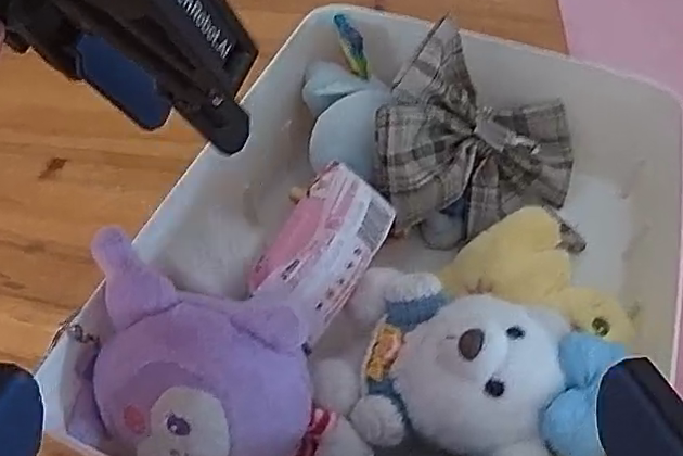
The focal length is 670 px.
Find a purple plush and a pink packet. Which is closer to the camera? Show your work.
Purple plush: pixel (201, 383), depth ≈ 24.2 cm
Pink packet: pixel (333, 237), depth ≈ 30.1 cm
Comparison: 24.2 < 30.1
Answer: purple plush
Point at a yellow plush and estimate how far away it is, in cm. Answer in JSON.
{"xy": [514, 261], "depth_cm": 32.1}
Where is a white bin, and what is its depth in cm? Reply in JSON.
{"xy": [628, 124], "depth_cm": 39.2}
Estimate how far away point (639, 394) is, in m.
0.095
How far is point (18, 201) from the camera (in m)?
0.431
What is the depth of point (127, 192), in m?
0.433
